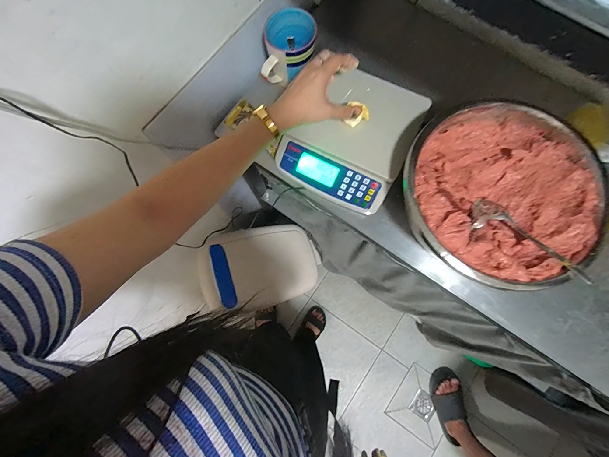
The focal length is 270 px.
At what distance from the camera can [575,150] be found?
0.419 metres

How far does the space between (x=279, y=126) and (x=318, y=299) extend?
101.0 centimetres

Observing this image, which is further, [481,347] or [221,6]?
[481,347]

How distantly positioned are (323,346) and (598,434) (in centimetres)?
94.1

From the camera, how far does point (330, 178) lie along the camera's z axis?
19.83 inches

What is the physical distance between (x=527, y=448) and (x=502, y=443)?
0.093 metres

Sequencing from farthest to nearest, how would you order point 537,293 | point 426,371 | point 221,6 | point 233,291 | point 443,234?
point 426,371
point 233,291
point 537,293
point 221,6
point 443,234

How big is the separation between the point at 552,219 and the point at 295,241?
60.2 cm

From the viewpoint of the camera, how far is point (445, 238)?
38.3 centimetres

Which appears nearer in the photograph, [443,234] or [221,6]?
[443,234]

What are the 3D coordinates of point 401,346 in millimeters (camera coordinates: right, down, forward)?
(436, 531, 1230)

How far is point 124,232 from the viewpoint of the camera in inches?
11.04

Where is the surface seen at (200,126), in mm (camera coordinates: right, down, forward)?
(-199, -195, 524)

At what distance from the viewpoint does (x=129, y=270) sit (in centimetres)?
28.5

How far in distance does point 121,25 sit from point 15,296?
332 millimetres

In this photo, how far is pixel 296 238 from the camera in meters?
0.862

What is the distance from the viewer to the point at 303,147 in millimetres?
503

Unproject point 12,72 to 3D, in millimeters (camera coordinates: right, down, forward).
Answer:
(-298, -159, 279)

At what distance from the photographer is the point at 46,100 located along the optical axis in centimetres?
32.0

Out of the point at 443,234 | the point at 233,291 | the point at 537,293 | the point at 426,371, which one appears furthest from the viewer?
the point at 426,371

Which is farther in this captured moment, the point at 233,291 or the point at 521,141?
the point at 233,291

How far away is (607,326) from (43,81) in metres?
0.896

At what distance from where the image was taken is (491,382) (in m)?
1.143
